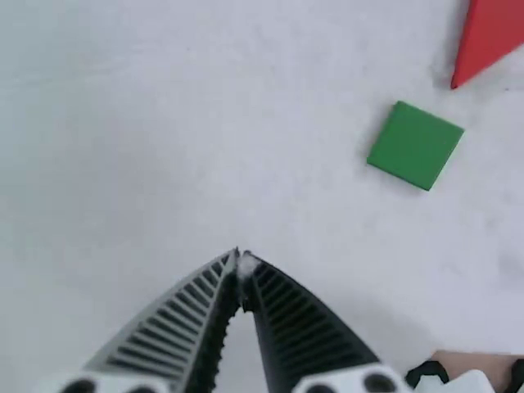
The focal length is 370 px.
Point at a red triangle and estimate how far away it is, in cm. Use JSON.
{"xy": [494, 29], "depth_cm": 16.5}
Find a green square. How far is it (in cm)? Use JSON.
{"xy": [415, 143], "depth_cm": 18.7}
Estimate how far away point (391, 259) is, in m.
0.205
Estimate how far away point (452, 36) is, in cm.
18.0
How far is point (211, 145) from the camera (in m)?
0.216
